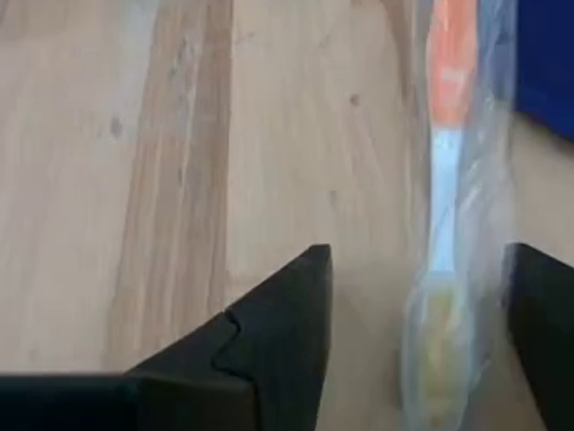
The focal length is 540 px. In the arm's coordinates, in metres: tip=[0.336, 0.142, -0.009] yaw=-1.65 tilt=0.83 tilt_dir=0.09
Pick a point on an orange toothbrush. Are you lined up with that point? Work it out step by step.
Orange toothbrush: pixel (457, 136)
Where the gripper would land if lowered straight down: (415, 264)
Offset right in the picture: about 0.010 m
Offset up in the picture: about 0.027 m
Picture right, in the arm's axes = (cos(yaw), sin(yaw)) = (cos(-1.65), sin(-1.65)) = (-0.079, -0.997)
Picture up, in the arm's axes = (-sin(yaw), cos(yaw)) = (0.997, -0.079)
Move = offset right * picture right + offset up * picture up = 0.010 * (-0.079, -0.997) + 0.027 * (0.997, -0.079) = (0.026, -0.012) m
Target = tip + move = (0.336, 0.142) + (0.026, -0.012) = (0.362, 0.130) m
Distance to move = sqrt(0.026^2 + (-0.012)^2) = 0.029 m
Lined up (within 0.02 m)? 0.029 >= 0.02, so no
